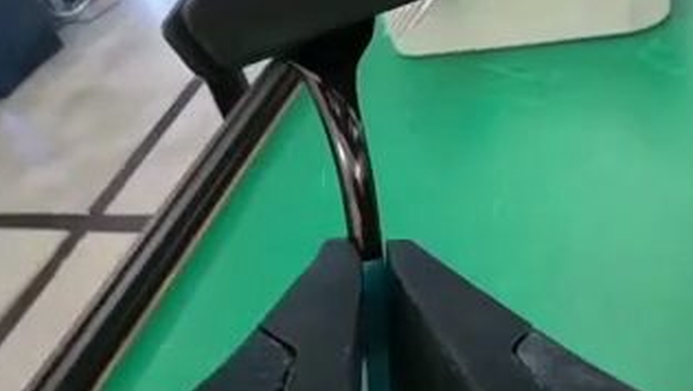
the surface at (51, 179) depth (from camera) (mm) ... 2343
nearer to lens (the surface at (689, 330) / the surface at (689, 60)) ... surface at (689, 330)
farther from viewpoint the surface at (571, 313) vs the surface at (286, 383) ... surface at (571, 313)
